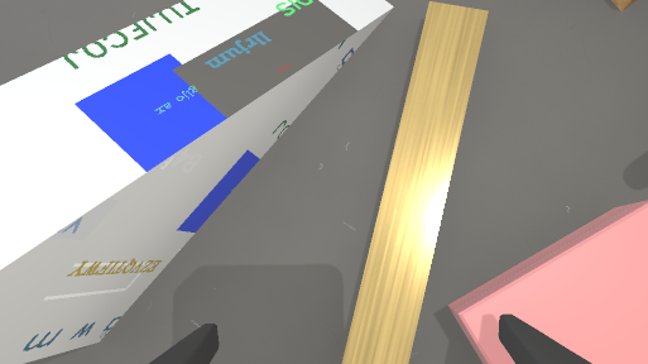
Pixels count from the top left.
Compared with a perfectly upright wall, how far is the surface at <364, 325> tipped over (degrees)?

90

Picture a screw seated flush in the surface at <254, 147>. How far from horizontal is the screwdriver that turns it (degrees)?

0

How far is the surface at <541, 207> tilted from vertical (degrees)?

90

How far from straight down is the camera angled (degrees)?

14

